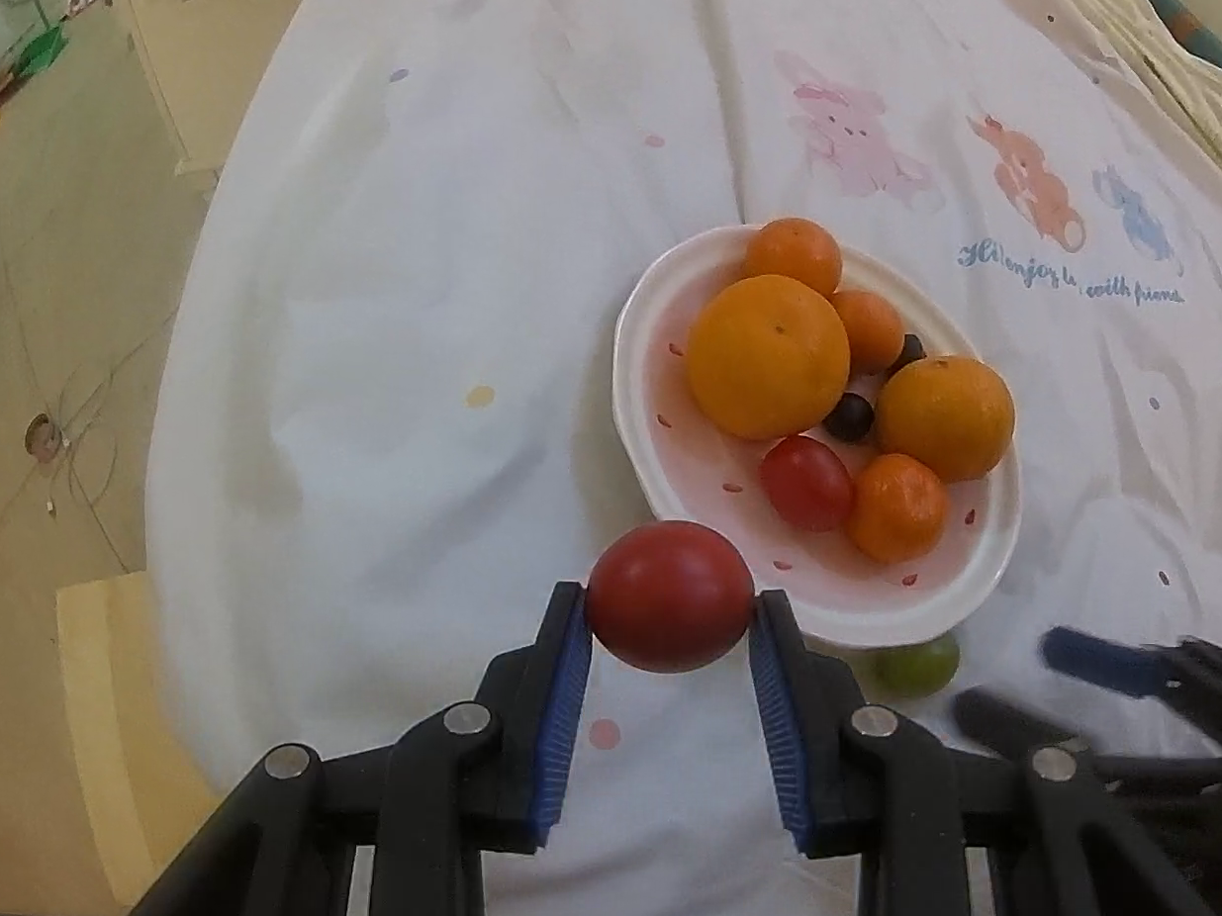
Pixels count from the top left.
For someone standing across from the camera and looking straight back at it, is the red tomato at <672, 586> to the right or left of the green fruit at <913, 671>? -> Right
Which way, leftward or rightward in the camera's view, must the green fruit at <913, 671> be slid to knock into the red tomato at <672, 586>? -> Leftward
